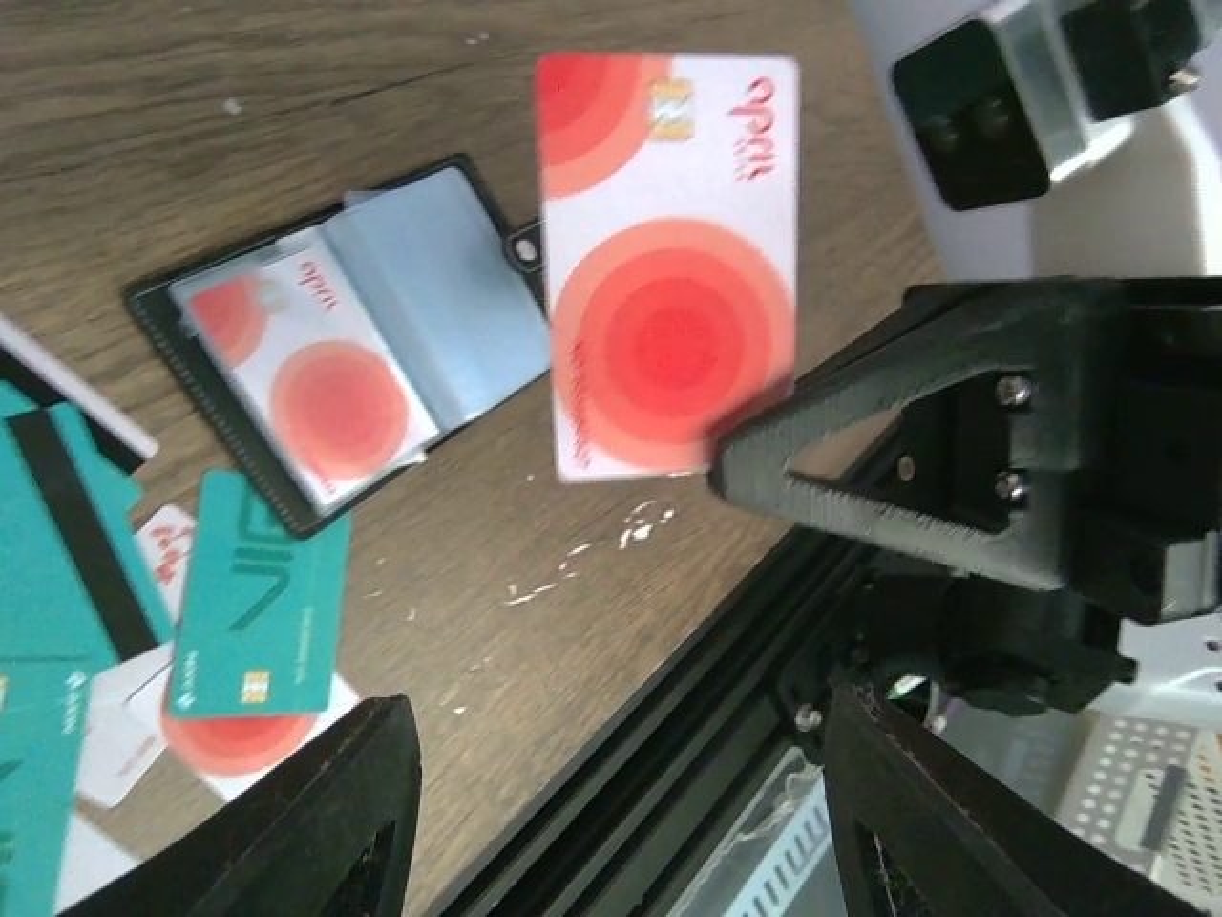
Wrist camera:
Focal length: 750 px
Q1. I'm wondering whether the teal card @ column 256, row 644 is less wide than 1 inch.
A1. Nope.

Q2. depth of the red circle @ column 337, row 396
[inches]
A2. 11.3

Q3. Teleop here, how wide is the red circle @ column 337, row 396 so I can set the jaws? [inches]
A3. 2.0

